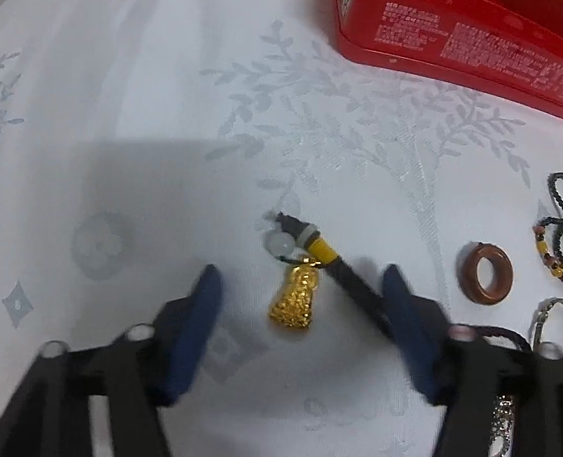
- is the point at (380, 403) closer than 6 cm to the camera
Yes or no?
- No
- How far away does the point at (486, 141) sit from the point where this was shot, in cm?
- I'd estimate 16.1 cm.
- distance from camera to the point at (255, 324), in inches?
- About 4.8 in.
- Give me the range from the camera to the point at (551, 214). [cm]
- 14.7 cm or so.
